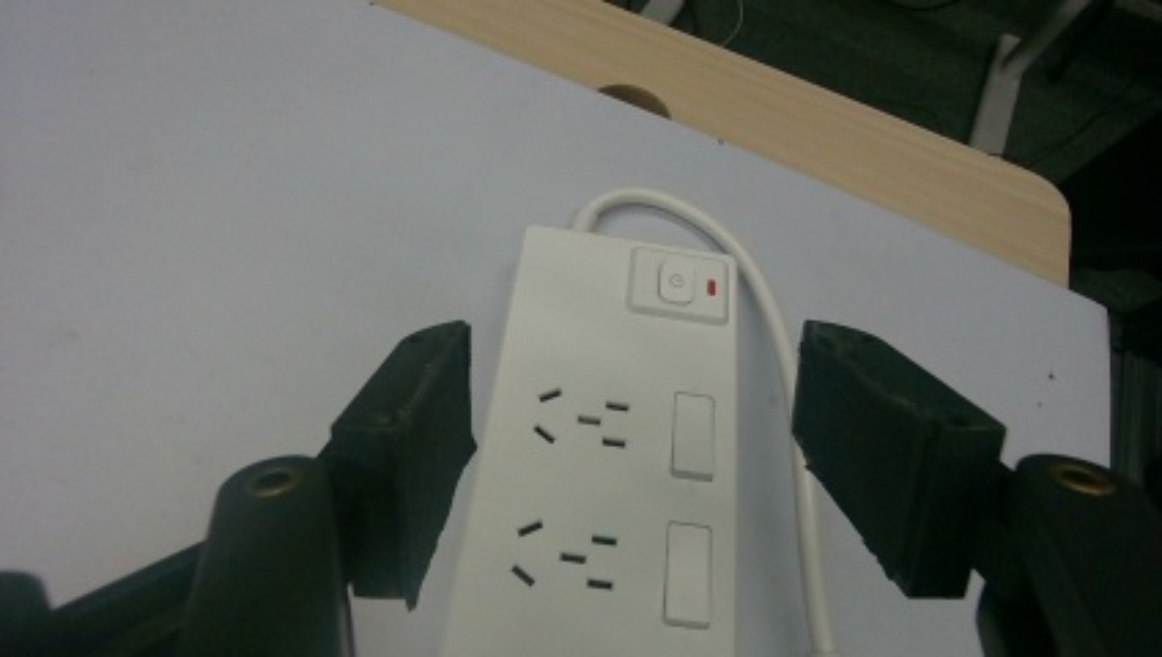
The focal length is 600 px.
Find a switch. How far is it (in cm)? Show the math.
Location: (691, 466)
Endpoints: (693, 395), (693, 477)
Size in the image = 477 - 395 = 82 px
Real size: about 2.8 cm
Distance = focal length * real size / size in the image = 600 * 2.8 / 82 = 20.5 cm
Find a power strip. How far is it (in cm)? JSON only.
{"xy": [596, 570], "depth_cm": 17.8}
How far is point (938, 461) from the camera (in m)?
0.068
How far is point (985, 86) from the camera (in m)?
1.197
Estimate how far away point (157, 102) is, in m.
0.271
